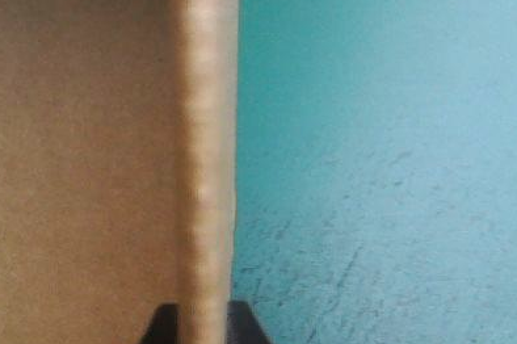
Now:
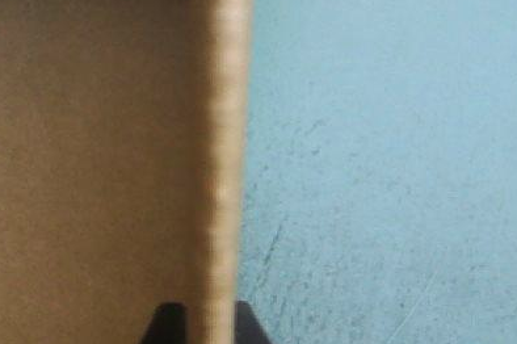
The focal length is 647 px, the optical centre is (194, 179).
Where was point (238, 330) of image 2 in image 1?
on the gripper
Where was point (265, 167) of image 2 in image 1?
[345, 195]
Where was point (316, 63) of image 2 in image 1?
[405, 96]
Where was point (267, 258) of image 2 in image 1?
[339, 283]
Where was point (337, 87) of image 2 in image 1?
[425, 120]
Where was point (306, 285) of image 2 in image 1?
[376, 312]
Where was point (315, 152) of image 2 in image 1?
[396, 183]
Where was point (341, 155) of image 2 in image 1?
[423, 187]
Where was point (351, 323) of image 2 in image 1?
out of view
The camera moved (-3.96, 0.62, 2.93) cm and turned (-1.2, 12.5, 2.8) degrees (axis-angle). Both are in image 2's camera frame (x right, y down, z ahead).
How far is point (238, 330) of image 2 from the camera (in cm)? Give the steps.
In image 1: it moves with the camera, so can't triangulate
Depth ≈ 10.5 cm
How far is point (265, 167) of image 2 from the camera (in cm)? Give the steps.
In image 1: (345, 195)
Lens distortion: small
Without the rotation = (345, 195) rotated by (1.2, -12.5, -2.8) degrees = (201, 177)
Shift in x = 201 - 265 = -64 px
Pixels from centre = 201 - 194 = 7 px
Depth = (focal length × move right - pixels from centre × move ahead) / shift = (647 × (-3.96) - 7 × 2.93) / (-64) = (-2562.12 - 20.51) / (-64) = -2582.63 / (-64) = 40.4 cm
